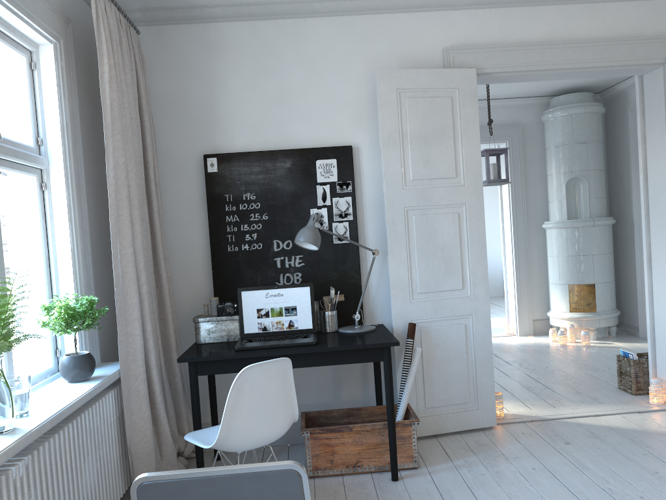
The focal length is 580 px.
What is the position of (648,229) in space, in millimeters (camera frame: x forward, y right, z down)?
(4151, 2273, -224)

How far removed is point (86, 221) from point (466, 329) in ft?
7.74

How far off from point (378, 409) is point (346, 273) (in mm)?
866

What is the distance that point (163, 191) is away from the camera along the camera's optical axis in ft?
12.2

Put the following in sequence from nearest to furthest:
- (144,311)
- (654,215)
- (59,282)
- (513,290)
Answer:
(59,282), (144,311), (654,215), (513,290)

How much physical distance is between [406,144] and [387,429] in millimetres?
1725

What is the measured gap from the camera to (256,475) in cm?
138

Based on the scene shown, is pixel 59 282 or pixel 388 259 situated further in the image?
pixel 388 259

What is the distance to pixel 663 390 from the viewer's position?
408 cm

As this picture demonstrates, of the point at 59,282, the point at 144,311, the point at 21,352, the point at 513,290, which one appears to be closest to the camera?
the point at 21,352

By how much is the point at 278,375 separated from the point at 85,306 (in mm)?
946

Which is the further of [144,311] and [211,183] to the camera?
[211,183]

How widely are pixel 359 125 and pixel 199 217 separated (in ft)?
3.92

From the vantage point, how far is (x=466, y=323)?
3737 mm

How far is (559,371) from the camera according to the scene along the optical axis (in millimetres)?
5150

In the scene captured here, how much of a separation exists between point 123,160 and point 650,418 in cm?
362

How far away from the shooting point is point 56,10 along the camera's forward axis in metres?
2.80

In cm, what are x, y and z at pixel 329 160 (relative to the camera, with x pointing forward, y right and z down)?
(369, -2, -64)

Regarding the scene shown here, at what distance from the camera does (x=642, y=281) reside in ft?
20.5

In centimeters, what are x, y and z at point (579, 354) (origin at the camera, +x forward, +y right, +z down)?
(575, 245, 93)

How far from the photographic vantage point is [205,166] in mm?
3660

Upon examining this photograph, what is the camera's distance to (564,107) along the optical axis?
6359 millimetres

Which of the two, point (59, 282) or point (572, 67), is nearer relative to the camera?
point (59, 282)
